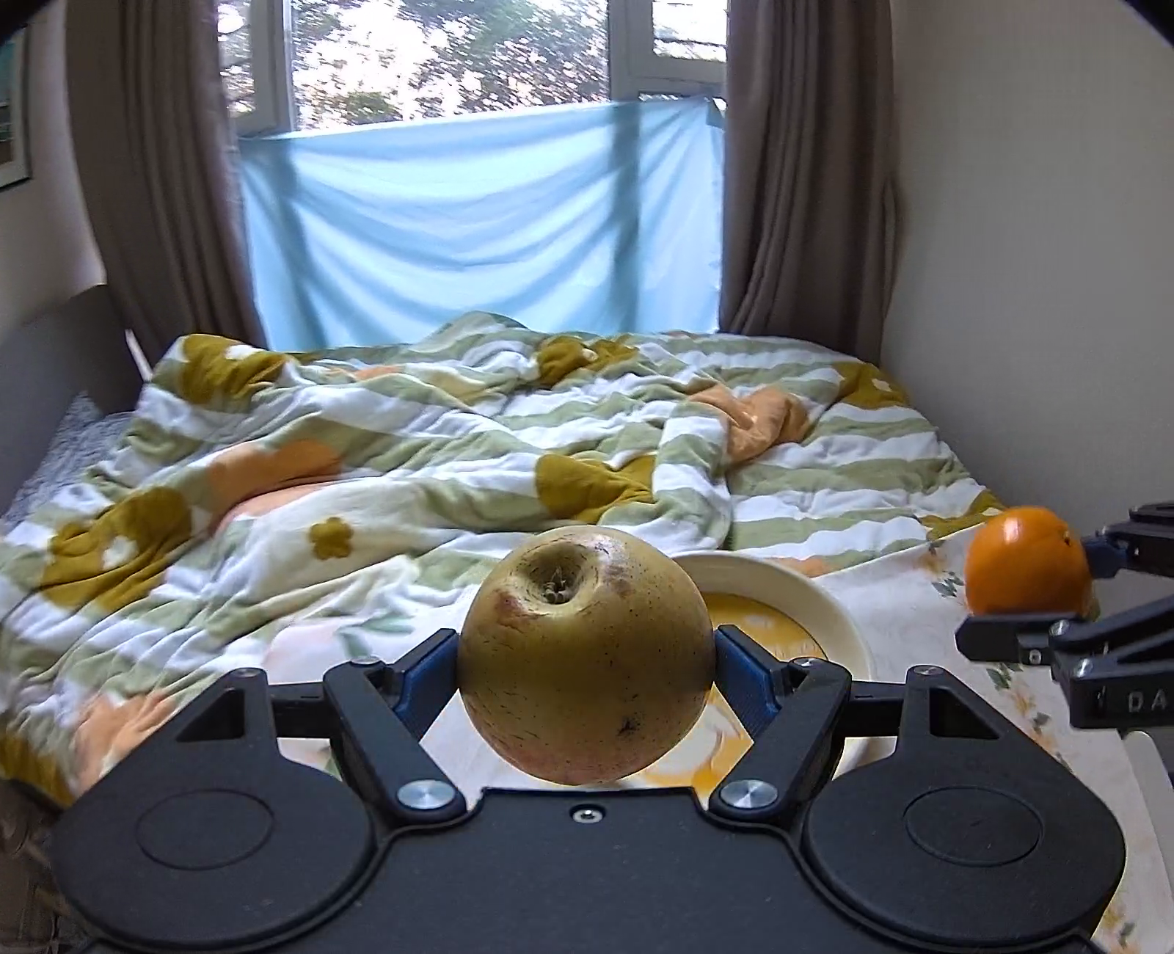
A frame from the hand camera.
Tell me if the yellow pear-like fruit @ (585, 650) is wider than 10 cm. nope
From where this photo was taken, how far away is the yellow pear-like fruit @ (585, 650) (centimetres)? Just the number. 11.4
